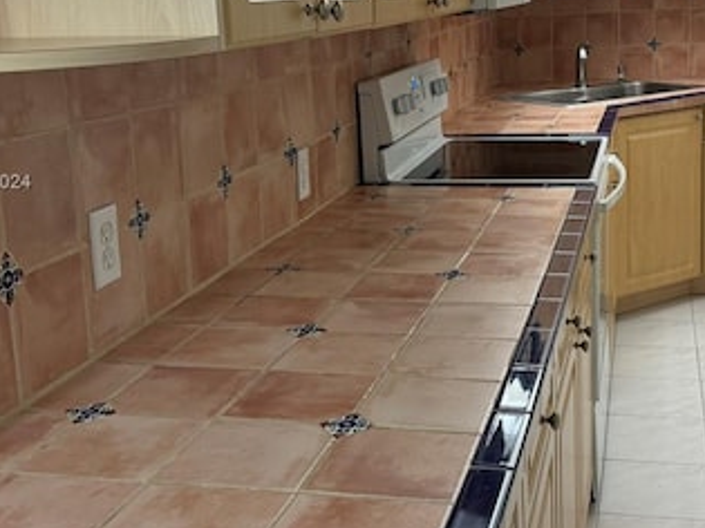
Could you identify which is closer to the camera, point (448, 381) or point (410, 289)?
point (448, 381)

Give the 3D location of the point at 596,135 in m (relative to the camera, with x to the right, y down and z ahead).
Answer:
(0.75, -0.39, 2.86)

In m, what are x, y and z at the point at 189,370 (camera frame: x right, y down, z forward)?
(-0.21, 0.14, 1.33)

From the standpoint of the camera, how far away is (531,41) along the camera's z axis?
14.6ft

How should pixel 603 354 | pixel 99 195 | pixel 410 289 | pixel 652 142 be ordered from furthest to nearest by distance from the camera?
pixel 652 142
pixel 603 354
pixel 410 289
pixel 99 195

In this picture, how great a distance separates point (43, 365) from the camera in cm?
128

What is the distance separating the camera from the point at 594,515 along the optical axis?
2.50 metres

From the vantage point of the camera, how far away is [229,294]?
1622mm

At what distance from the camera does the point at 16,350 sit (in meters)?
1.23

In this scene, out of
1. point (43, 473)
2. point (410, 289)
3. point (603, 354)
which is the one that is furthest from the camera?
point (603, 354)

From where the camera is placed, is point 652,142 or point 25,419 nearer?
point 25,419

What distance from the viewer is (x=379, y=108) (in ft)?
7.71

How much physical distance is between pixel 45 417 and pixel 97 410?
58 mm

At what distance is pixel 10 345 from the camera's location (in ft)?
3.99

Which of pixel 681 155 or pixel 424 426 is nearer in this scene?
pixel 424 426

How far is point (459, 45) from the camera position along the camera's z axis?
11.8 ft

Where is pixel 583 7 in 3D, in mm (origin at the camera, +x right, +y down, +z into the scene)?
(1090, -1213, 4385)

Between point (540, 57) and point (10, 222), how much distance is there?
3640mm

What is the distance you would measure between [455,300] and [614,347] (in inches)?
87.0

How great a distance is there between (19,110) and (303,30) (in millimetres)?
379

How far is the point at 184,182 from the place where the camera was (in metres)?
1.58

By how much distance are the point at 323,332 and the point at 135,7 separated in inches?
21.7

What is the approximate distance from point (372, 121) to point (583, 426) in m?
0.89
